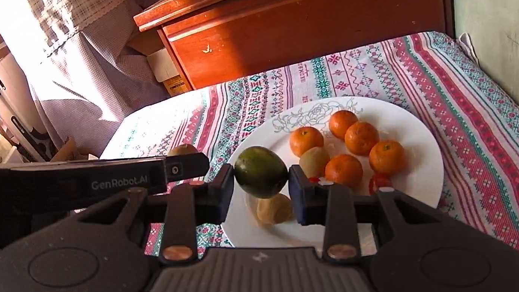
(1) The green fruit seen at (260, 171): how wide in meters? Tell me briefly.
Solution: Just about 0.028 meters.
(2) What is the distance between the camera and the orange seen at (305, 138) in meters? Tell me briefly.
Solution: I'd estimate 0.259 meters.
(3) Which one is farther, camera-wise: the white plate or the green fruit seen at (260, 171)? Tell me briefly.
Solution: Probably the white plate.
